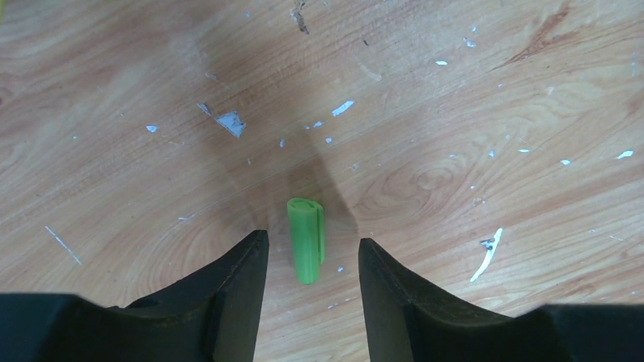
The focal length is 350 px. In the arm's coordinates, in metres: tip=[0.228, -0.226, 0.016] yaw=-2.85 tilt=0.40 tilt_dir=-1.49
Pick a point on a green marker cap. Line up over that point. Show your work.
Green marker cap: pixel (306, 212)
Where the gripper would land: (311, 240)
Gap right in the image ≈ -0.003 m
Gap up in the image ≈ 0.015 m
Image right, in the arm's axes = (cos(yaw), sin(yaw)) = (cos(-2.85), sin(-2.85)) = (-0.958, -0.287)
Image up, in the arm's axes = (-sin(yaw), cos(yaw)) = (0.287, -0.958)
Move = gap right × image right + gap up × image up = -0.003 × (-0.958, -0.287) + 0.015 × (0.287, -0.958) = (0.007, -0.014) m
New position = tip + move = (0.228, -0.226) + (0.007, -0.014) = (0.235, -0.240) m
Length of the move = √(0.007² + (-0.014)²) = 0.016 m
Lined up before the move (within 0.02 m)? 0.016 < 0.02, so yes
